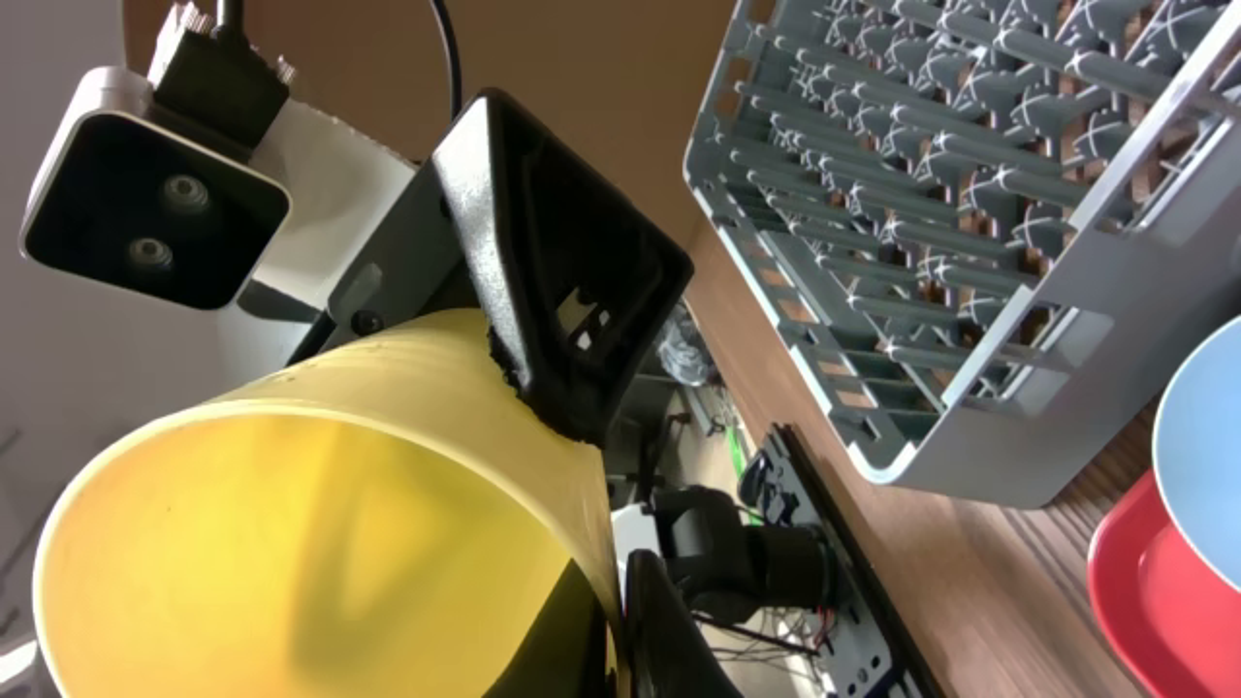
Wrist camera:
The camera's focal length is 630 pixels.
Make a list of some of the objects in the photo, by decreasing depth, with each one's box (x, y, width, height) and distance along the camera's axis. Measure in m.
1. gray dish rack: [684, 0, 557, 508], 0.418 m
2. red plate: [1088, 473, 153, 225], 0.284 m
3. light blue bowl: [1154, 318, 87, 273], 0.254 m

